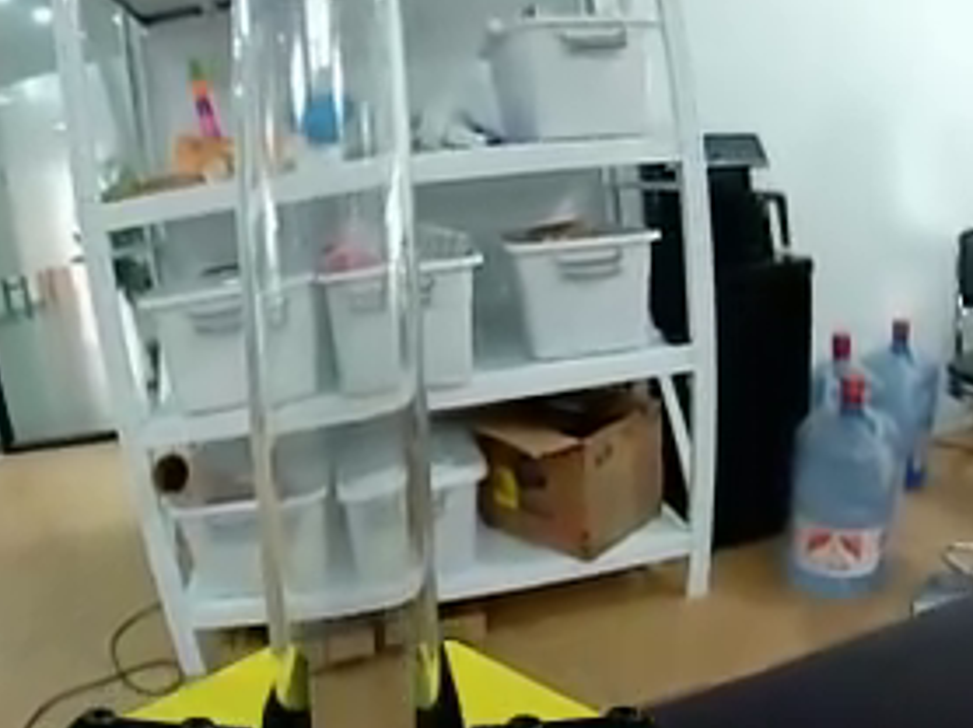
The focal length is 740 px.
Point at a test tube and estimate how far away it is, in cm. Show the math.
Pixel: (327, 201)
Edge pixels: (255, 465), (430, 455)
Size in the image = √((430 - 255)² + (465 - 455)²) = 175 px
Real size ≈ 2.3 cm
Depth = focal length · real size / size in the image = 740 · 2.3 / 175 = 9.7 cm
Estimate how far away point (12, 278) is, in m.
3.088
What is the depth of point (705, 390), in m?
1.407
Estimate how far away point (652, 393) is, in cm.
160.7
